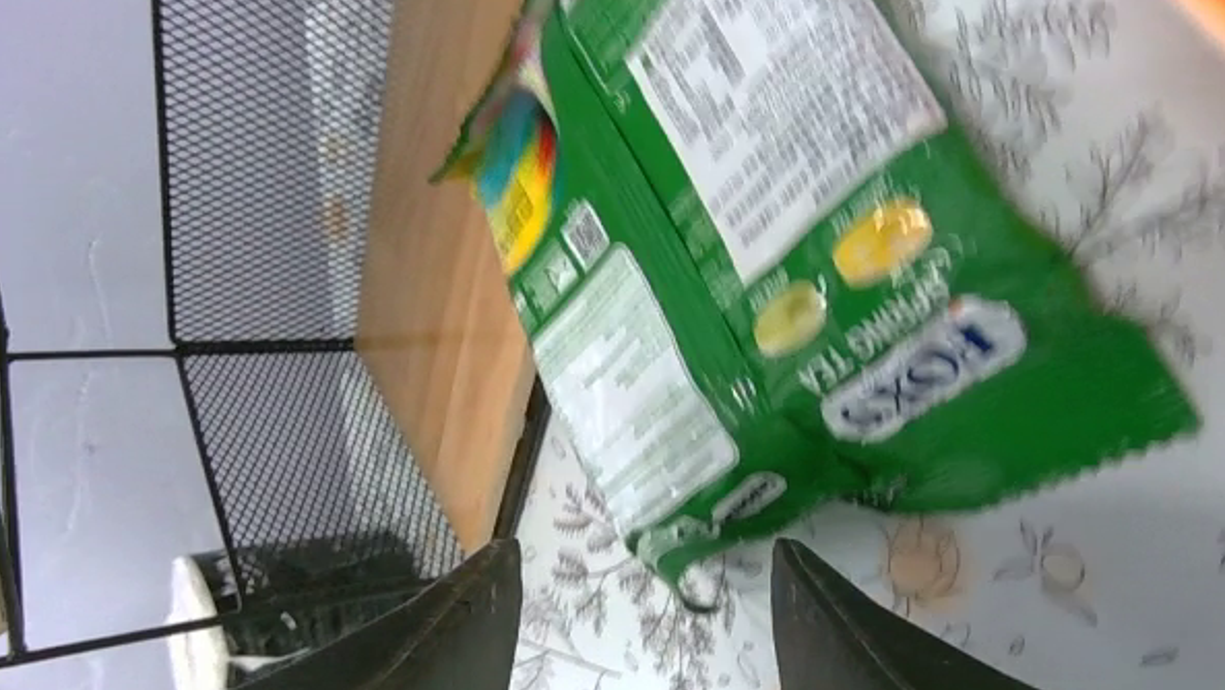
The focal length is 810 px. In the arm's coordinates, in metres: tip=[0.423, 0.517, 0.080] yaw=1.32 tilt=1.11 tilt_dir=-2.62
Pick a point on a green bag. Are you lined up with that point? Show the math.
Green bag: at (786, 298)
Spot straight below the gripper: (855, 517)
Gap right in the image ≈ 0.002 m
Gap up in the image ≈ 0.048 m
Image right, in the arm's axes = (cos(yaw), sin(yaw)) = (cos(1.32), sin(1.32)) = (0.248, 0.969)
Image up, in the arm's axes = (-sin(yaw), cos(yaw)) = (-0.969, 0.248)
Move = gap right * image right + gap up * image up = 0.002 * (0.248, 0.969) + 0.048 * (-0.969, 0.248) = (-0.046, 0.014) m
Target = tip + move = (0.423, 0.517) + (-0.046, 0.014) = (0.377, 0.531) m
Distance to move = sqrt((-0.046)^2 + 0.014^2) = 0.048 m
Lined up (within 0.02 m)? 0.048 >= 0.02, so no
